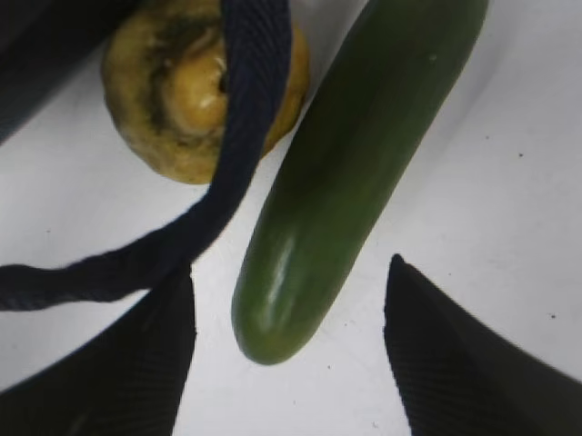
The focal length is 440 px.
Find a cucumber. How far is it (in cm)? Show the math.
Location: (355, 173)
Opposite edges: (294, 138), (392, 192)
Size in pixels = sqrt((392 - 294)^2 + (192 - 138)^2) = 112 px
Physical size ≈ 4.2 cm
Distance = focal length * physical size / size in pixels = 440 * 4.2 / 112 = 16.5 cm
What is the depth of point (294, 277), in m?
0.167
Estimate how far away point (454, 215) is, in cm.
19.9
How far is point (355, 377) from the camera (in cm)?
22.0
